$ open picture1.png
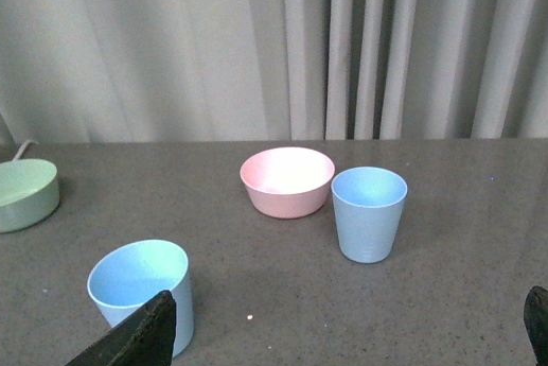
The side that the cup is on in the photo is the right.
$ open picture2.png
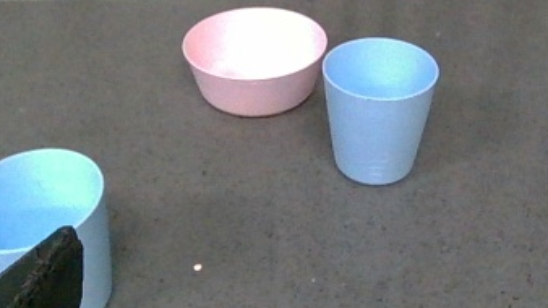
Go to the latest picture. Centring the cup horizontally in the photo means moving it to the left.
